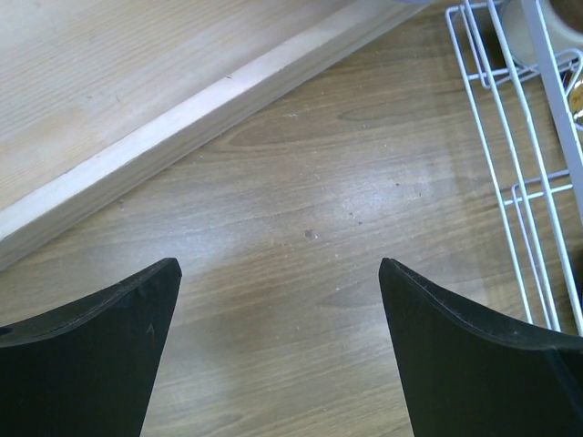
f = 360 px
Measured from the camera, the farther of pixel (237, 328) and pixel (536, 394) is pixel (237, 328).
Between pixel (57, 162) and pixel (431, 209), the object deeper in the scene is pixel (431, 209).
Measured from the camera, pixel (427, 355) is 0.099m away.
